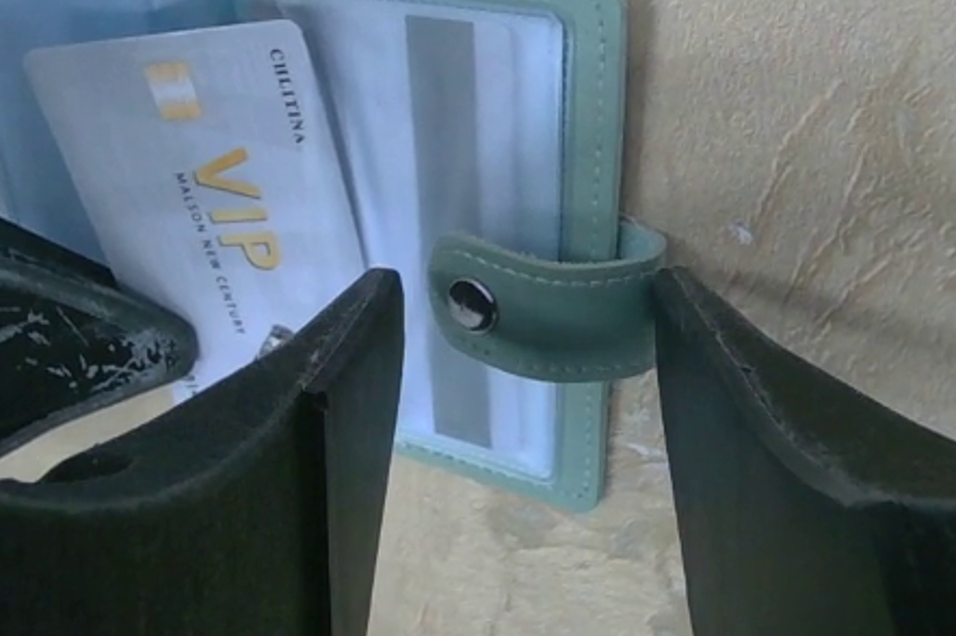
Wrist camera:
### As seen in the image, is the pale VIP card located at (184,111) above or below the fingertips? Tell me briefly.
In the image, the pale VIP card located at (184,111) is above the fingertips.

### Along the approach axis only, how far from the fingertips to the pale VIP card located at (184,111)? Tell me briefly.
3.5 cm more.

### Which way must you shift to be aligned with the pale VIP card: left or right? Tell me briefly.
I'd say left.

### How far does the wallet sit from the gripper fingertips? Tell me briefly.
About 3.9 cm straight-line.

